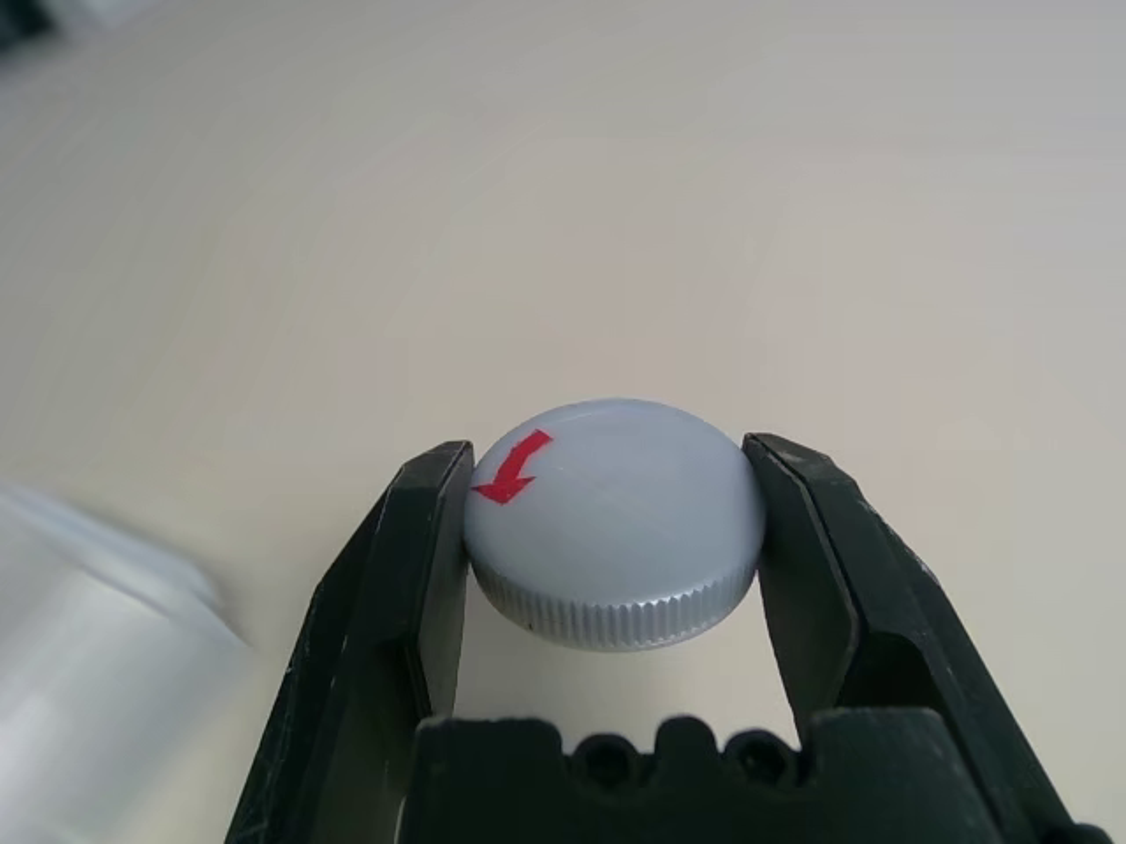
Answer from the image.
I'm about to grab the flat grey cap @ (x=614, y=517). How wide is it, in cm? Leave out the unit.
4.8

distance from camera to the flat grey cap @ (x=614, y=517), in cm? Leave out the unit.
10.9

